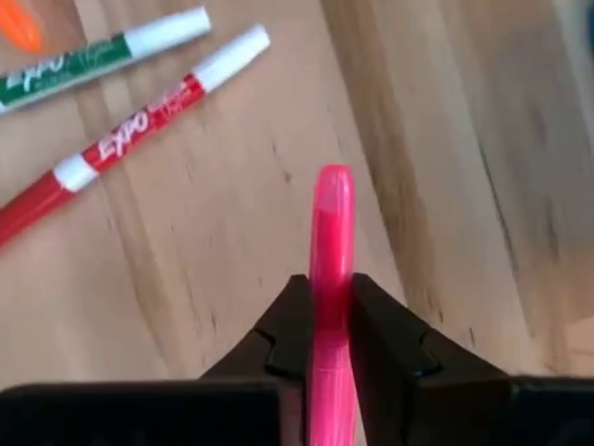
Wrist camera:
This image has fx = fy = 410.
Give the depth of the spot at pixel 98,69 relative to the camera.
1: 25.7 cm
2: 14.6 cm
2
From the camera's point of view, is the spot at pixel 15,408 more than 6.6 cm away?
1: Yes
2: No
2
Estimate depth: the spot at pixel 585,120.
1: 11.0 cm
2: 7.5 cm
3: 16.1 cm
3
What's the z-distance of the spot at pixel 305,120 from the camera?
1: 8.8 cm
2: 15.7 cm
2
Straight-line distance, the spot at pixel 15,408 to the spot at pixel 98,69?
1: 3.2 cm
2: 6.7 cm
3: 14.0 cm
3
